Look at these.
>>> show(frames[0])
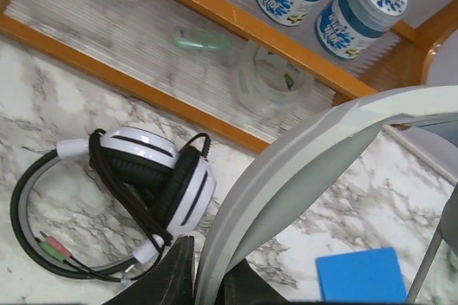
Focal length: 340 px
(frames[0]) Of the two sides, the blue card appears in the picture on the right.
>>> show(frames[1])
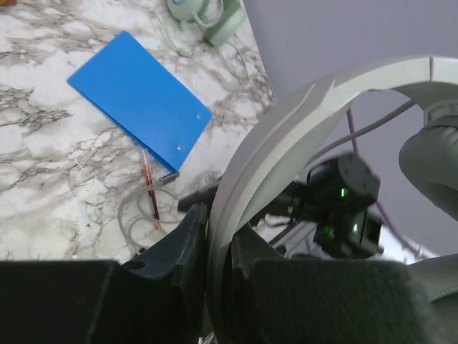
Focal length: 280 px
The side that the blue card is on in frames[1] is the left.
